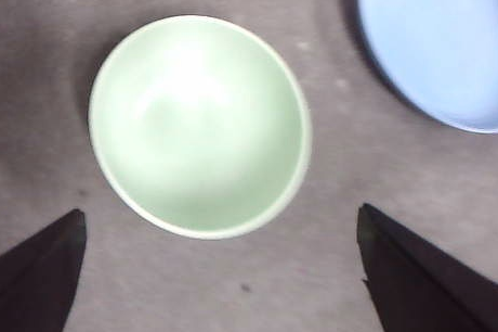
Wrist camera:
The lateral offset of the plate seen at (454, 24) from the gripper fingertips is 8 inches to the right.
Straight-line range from the fingertips to the bowl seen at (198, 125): 9 inches.
The fingertips would draw even with the plate after a forward move of 13 inches.
